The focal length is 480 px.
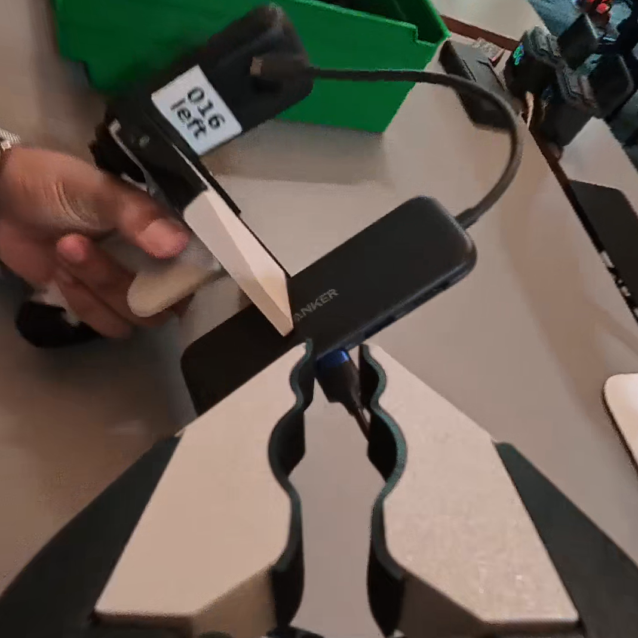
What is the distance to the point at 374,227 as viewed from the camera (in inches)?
7.55

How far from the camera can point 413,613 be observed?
6.5 centimetres

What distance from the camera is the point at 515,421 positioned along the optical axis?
0.35 meters

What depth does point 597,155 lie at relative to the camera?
0.66m

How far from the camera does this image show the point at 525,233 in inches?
19.66

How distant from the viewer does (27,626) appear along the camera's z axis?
0.192 ft

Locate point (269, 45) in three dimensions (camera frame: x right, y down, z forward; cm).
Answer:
(-2.2, -13.1, 26.3)

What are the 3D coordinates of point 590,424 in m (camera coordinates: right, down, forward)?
(0.223, 0.089, 0.373)

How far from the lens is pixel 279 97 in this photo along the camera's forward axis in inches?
11.13

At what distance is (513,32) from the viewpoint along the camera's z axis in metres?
0.79

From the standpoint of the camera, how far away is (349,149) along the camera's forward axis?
480 millimetres
